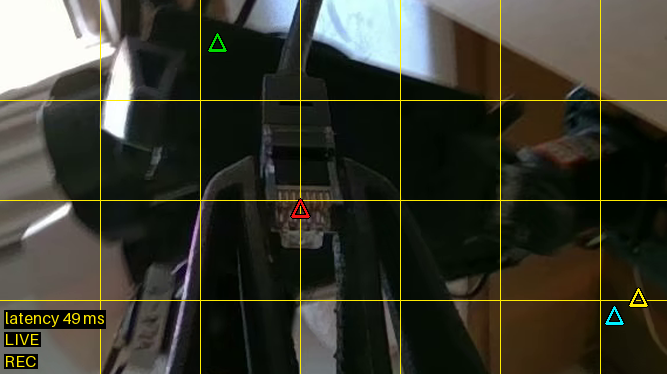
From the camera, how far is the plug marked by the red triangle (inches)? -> 5.0 in
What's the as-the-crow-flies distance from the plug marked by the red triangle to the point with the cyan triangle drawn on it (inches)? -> 77.3 in
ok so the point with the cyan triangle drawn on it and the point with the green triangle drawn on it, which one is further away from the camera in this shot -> The point with the cyan triangle drawn on it
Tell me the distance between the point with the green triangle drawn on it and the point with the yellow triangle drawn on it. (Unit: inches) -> 70.1 in
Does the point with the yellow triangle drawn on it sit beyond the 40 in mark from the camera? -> Yes
